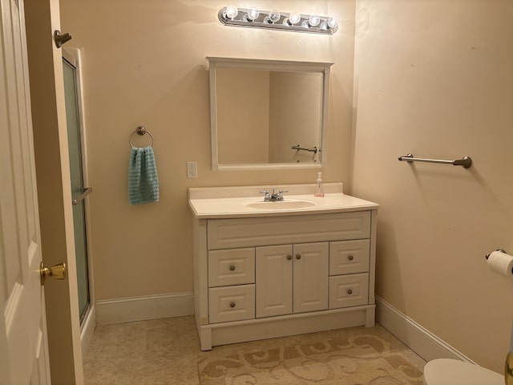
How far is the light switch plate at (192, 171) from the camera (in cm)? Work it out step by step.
Endpoints: (191, 161), (192, 178)
Actual size ≈ 11.0 cm
Size in the image = √((192 - 191)² + (178 - 161)²) = 17 px
Focal length ≈ 400 px
Distance from the camera = focal length · actual size / size in the image = 400 · 11.0 / 17 = 258.8 cm
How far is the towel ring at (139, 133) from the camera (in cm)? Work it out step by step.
Endpoints: (128, 138), (153, 138)
Actual size ≈ 15.7 cm
Size in the image = 153 - 128 = 25 px
Distance from the camera = focal length · actual size / size in the image = 400 · 15.7 / 25 = 251.2 cm
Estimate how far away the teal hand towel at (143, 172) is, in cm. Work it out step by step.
Endpoints: (140, 147), (144, 203)
Actual size ≈ 35.0 cm
Size in the image = √((144 - 140)² + (203 - 147)²) = 56 px
Distance from the camera = focal length · actual size / size in the image = 400 · 35.0 / 56 = 250.0 cm
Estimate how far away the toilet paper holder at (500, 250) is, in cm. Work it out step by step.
Endpoints: (485, 257), (505, 250)
Actual size ≈ 9.0 cm
Size in the image = √((505 - 485)² + (257 - 250)²) = 21 px
Distance from the camera = focal length · actual size / size in the image = 400 · 9.0 / 21 = 171.4 cm
